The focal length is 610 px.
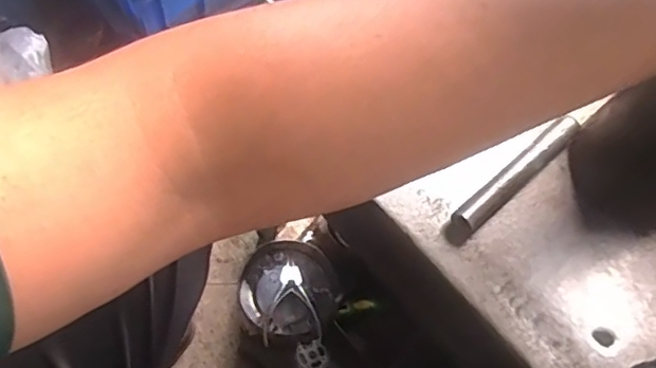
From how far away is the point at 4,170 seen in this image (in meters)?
0.20

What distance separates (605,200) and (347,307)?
438 millimetres

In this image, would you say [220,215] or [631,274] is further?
[631,274]

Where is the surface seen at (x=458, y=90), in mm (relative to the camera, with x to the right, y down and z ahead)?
(52, -38, 258)

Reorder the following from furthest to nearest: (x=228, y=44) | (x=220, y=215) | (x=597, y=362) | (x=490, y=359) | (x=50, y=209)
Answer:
(x=490, y=359), (x=597, y=362), (x=220, y=215), (x=228, y=44), (x=50, y=209)

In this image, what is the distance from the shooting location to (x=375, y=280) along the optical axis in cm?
89.8

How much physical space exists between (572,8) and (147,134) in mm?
182

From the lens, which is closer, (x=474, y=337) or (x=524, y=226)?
(x=524, y=226)

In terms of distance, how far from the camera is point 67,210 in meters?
0.21

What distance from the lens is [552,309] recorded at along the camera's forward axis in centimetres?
50.5

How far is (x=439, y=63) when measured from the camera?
249 millimetres

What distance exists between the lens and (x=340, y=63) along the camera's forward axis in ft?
0.78

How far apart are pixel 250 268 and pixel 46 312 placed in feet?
1.88

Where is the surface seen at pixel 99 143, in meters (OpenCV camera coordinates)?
(-0.082, -0.015, 0.214)

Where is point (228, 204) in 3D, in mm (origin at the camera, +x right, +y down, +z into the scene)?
(-42, 9, 252)

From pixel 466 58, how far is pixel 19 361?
371 millimetres

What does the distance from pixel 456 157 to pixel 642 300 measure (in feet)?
0.99

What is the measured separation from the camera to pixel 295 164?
0.25 meters

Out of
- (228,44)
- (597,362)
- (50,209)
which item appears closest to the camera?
(50,209)

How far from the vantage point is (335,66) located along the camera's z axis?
0.774ft

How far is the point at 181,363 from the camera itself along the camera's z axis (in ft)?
2.81

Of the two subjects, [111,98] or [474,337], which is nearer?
[111,98]

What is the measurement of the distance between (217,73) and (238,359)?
71.3 centimetres
